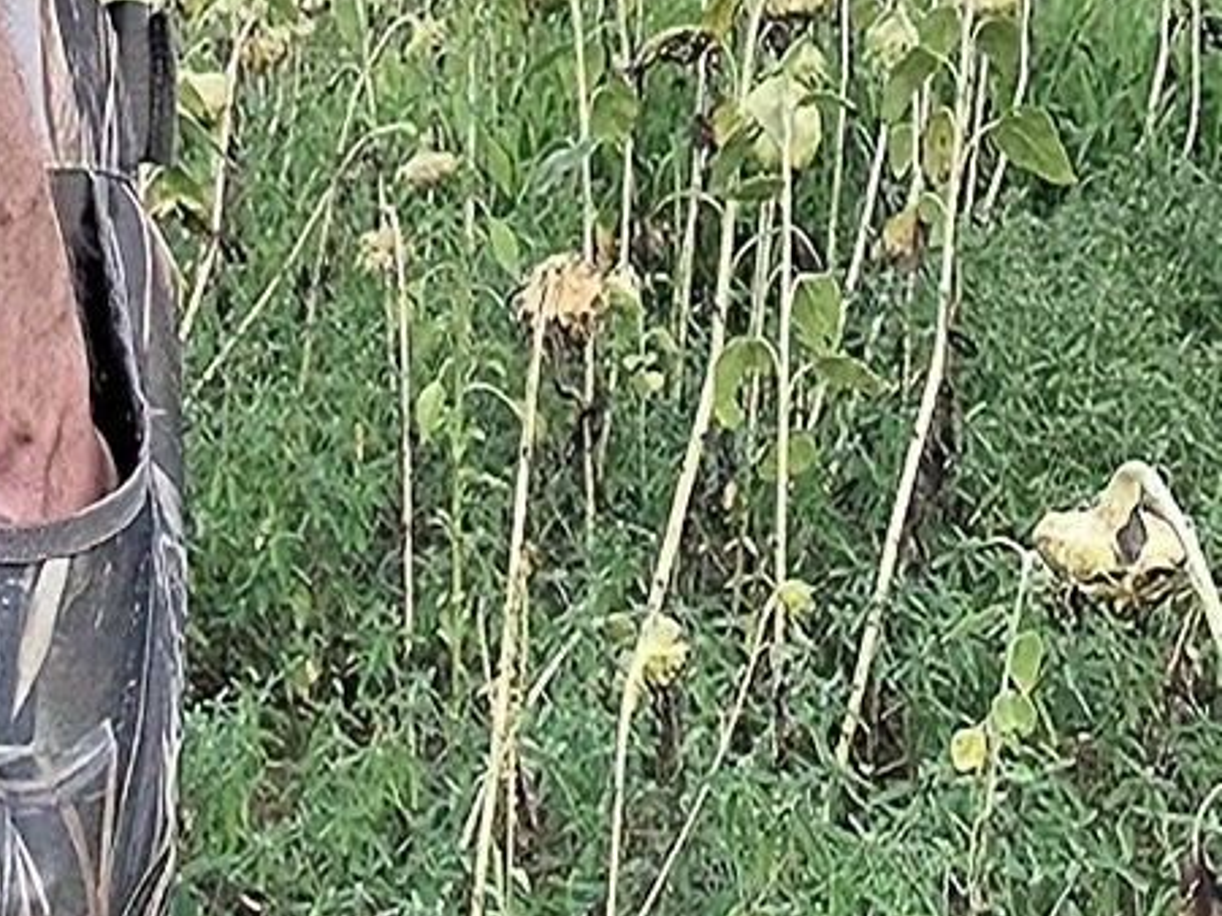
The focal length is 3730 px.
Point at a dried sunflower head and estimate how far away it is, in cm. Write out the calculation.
Location: (1114, 546)
Endpoints: (1036, 529), (1182, 556)
Size in pixels = sqrt((1182 - 1036)^2 + (556 - 529)^2) = 148 px
Real size: about 11.0 cm
Depth = focal length * real size / size in pixels = 3730 * 11.0 / 148 = 277.2 cm
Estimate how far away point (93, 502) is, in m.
2.596
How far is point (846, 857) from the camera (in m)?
3.638
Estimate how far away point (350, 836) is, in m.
3.976
